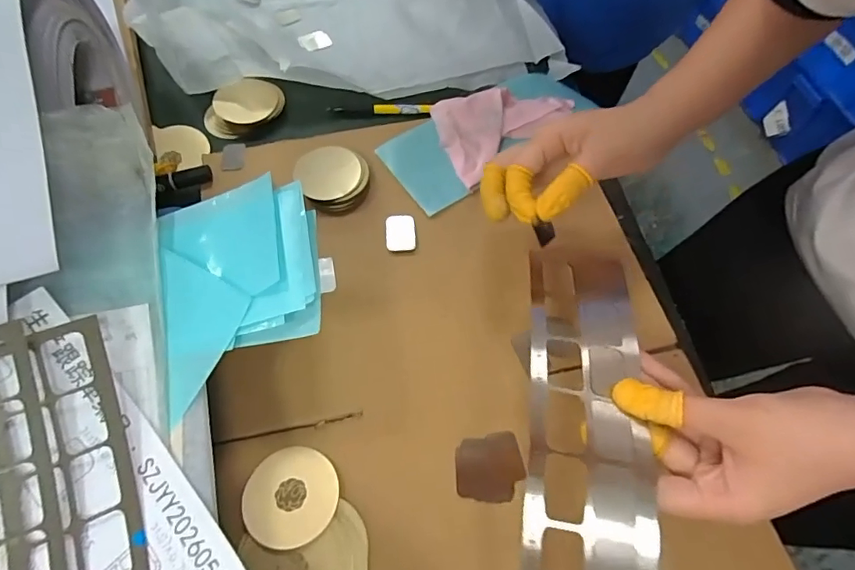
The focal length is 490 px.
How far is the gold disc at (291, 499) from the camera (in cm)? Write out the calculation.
Edge pixels: (291, 446), (291, 550)
True size ≈ 6.8 cm
Size in pixels = 550 - 446 = 104 px
Depth = focal length * true size / size in pixels = 490 * 6.8 / 104 = 32.0 cm
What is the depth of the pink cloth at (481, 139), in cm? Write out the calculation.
Edge pixels: (464, 186), (572, 102)
True size ≈ 13.5 cm
Size in pixels = sqrt((572 - 464)^2 + (186 - 102)^2) = 137 px
Depth = focal length * true size / size in pixels = 490 * 13.5 / 137 = 48.3 cm
